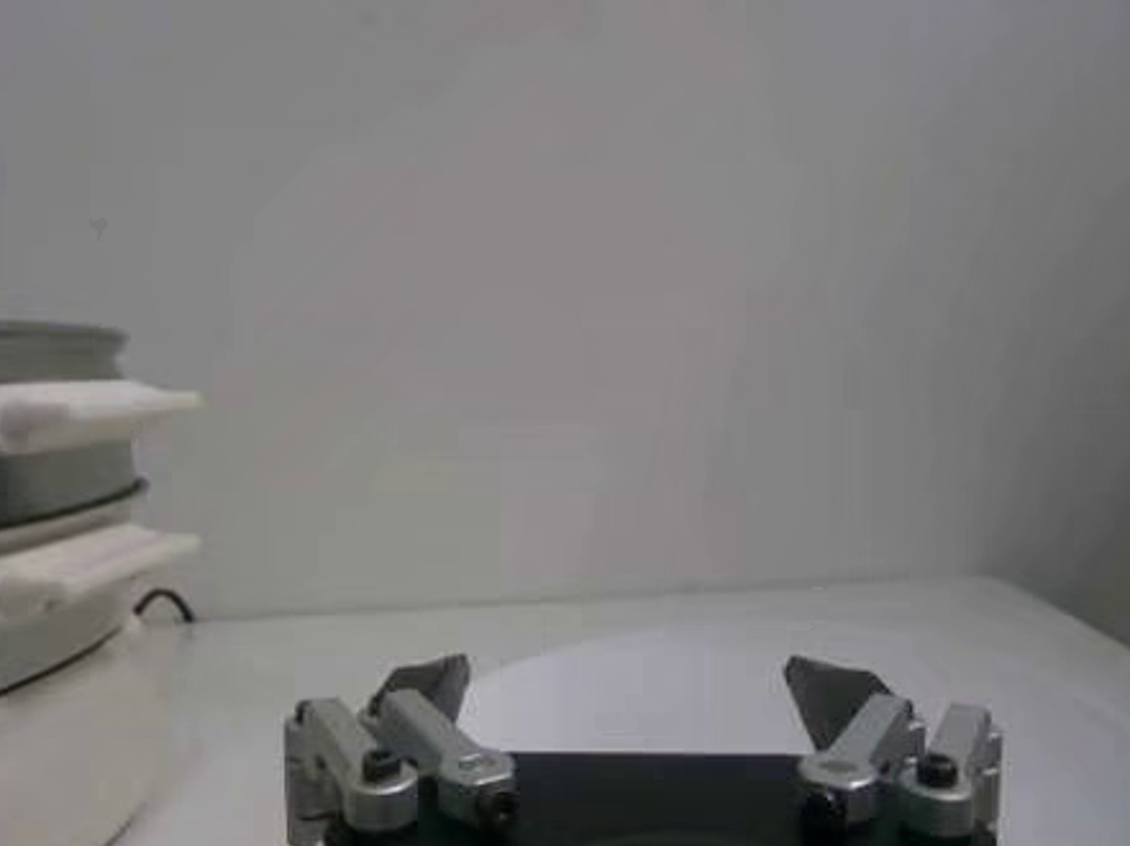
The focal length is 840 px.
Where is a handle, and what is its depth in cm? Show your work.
Pixel: (65, 414)
Edge pixels: (69, 383), (72, 447)
Apparent span = √((72 − 69)² + (447 − 383)²) = 64 px
Real span ≈ 2.3 cm
Distance from the camera = focal length × real span / apparent span = 840 × 2.3 / 64 = 30.2 cm
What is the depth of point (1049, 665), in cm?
50.2
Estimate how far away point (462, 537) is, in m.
0.683
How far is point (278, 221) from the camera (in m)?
0.654
